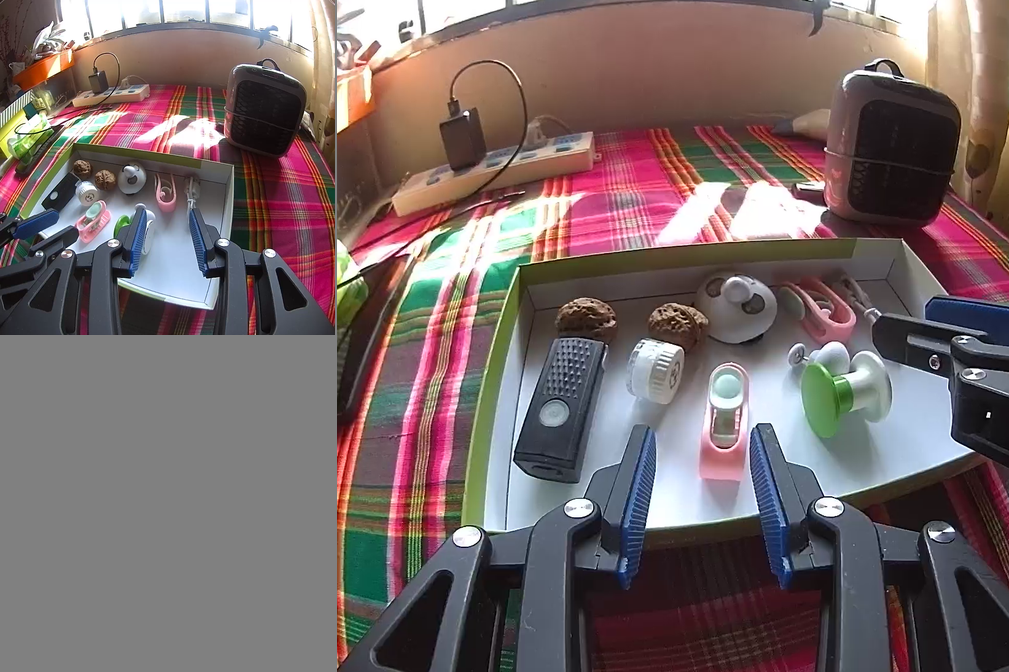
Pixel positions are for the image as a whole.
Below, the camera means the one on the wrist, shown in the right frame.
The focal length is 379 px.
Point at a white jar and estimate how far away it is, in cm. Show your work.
Position in the image: (655, 371)
Edge pixels: (646, 402), (661, 341)
Apparent span = √((661 - 646)² + (402 - 341)²) = 63 px
Physical span ≈ 2.8 cm
Distance = focal length · physical span / apparent span = 379 · 2.8 / 63 = 16.8 cm
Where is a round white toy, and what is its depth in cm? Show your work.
Position in the image: (735, 308)
Edge pixels: (737, 275), (737, 344)
Apparent span = 344 - 275 = 69 px
Physical span ≈ 3.6 cm
Distance = focal length · physical span / apparent span = 379 · 3.6 / 69 = 19.8 cm
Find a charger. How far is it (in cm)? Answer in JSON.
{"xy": [462, 138], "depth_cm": 31.4}
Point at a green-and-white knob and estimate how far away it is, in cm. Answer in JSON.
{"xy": [842, 392], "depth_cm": 15.2}
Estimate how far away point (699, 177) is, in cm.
35.4
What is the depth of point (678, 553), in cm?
13.1
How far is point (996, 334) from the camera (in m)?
0.124
